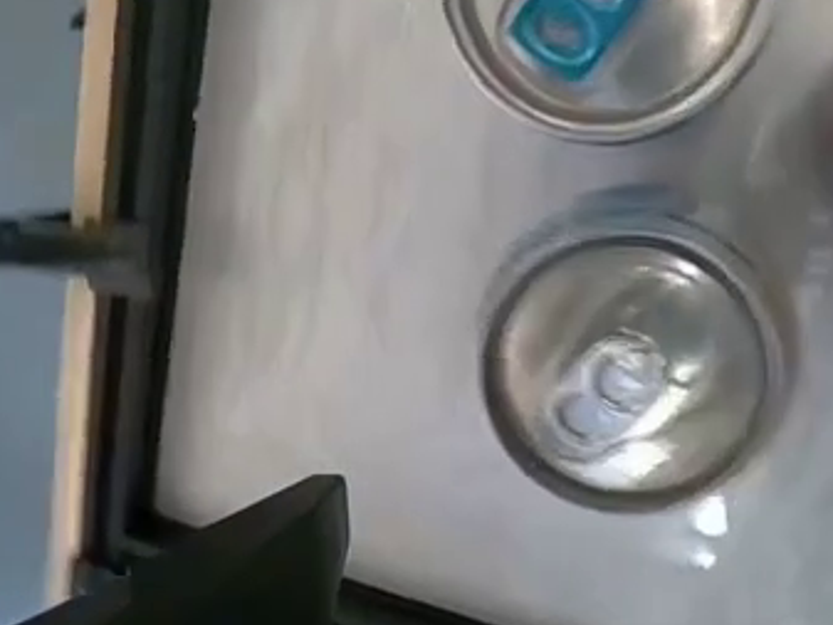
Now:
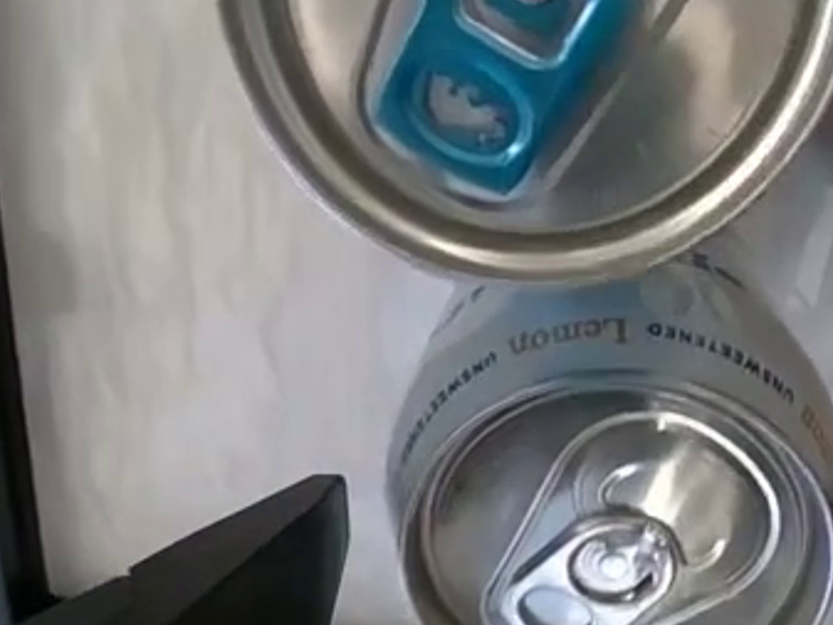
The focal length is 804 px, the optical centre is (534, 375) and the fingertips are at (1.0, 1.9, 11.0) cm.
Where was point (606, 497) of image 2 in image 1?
[625, 329]
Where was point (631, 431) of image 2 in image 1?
[645, 282]
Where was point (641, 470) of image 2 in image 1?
[650, 311]
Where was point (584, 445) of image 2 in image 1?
[611, 290]
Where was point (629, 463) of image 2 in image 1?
[642, 305]
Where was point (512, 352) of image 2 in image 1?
[572, 223]
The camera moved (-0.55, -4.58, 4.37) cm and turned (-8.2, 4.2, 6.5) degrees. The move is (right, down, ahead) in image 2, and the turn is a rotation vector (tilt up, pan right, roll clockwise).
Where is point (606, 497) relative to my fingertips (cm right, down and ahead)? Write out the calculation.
In image 1: (625, 329)
Lens distortion: small
Without the rotation = (625, 329) rotated by (8.2, -4.2, -6.5) degrees = (554, 206)
Parallax in y = 206 - 497 = -291 px
Pixels from centre = 206 - 375 = -169 px
Depth = (focal length * move down - pixels from centre * move ahead) / parallax = (804 * (-4.58) - (-169) * 4.37) / (-291) = (-3682.32 - (-738.53)) / (-291) = -2943.79 / (-291) = 10.1 cm
Right of the camera = (x - centre x) * depth / focal length = (606 - 534) * 10.1 / 804 = 0.9 cm
Down from the camera = (y - centre y) * depth / focal length = (497 - 375) * 10.1 / 804 = 1.5 cm
From the fingertips = (right, down, depth) - fingertips = (0.9, 1.5, 10.1) - (1.0, 1.9, 11.0) = (-0.1, -0.4, -0.9) cm
Is that point where the fingertips would close? yes
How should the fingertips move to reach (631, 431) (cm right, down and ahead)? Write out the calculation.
In image 1: (645, 282)
Lens distortion: small
Without the rotation = (645, 282) rotated by (8.2, -4.2, -6.5) degrees = (570, 155)
Parallax in y = 155 - 431 = -276 px
Pixels from centre = 155 - 375 = -220 px
Depth = (focal length * move down - pixels from centre * move ahead) / parallax = (804 * (-4.58) - (-220) * 4.37) / (-276) = (-3682.32 - (-961.4)) / (-276) = -2720.92 / (-276) = 9.9 cm
Right of the camera = (x - centre x) * depth / focal length = (631 - 534) * 9.9 / 804 = 1.2 cm
Down from the camera = (y - centre y) * depth / focal length = (431 - 375) * 9.9 / 804 = 0.7 cm
From the fingertips = (right, down, depth) - fingertips = (1.2, 0.7, 9.9) - (1.0, 1.9, 11.0) = (0.2, -1.2, -1.1) cm
Is that point where the fingertips would close? maybe
